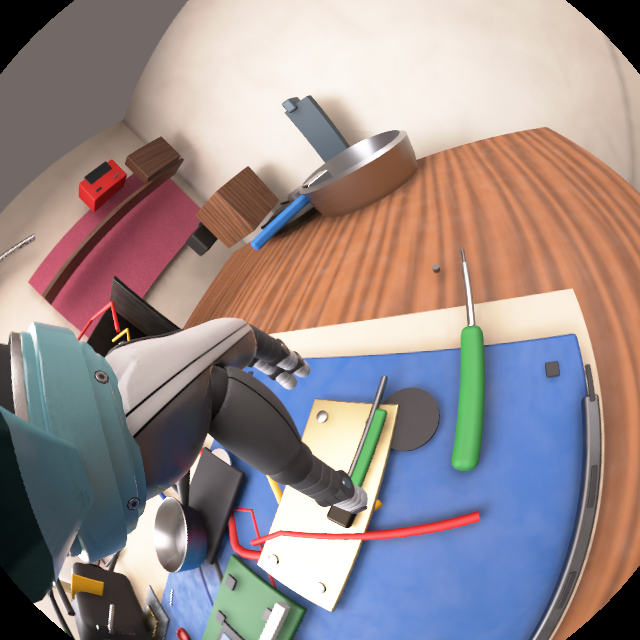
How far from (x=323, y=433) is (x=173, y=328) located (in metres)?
0.652

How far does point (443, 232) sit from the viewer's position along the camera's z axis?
0.399 meters

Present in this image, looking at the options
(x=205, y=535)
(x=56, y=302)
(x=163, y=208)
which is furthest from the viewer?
(x=163, y=208)

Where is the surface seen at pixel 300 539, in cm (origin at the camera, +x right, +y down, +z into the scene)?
(-2.2, 24.2, 19.1)

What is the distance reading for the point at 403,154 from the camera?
1.847 ft

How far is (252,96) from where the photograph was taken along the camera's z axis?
111.3 cm

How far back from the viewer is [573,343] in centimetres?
14.8

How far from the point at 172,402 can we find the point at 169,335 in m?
0.040

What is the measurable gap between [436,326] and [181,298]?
79.63 inches

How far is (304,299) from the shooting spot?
1.795 feet

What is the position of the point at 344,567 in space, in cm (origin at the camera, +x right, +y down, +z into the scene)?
(2.4, 24.1, 14.7)

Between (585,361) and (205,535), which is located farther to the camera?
(205,535)

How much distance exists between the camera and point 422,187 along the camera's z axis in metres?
0.546

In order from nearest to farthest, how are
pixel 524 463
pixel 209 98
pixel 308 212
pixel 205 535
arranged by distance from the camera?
1. pixel 524 463
2. pixel 205 535
3. pixel 308 212
4. pixel 209 98

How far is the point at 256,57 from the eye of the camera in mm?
851

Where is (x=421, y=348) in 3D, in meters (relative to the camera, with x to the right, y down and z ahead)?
(0.132, 0.037, 0.295)

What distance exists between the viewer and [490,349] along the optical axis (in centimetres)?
21.4

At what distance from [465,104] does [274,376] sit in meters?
1.682

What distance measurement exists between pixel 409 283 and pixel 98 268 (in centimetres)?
196.6

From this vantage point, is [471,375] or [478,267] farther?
[478,267]

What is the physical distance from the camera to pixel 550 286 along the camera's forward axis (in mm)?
213

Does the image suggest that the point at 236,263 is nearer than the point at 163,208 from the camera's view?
Yes

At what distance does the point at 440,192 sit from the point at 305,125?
1.028 m
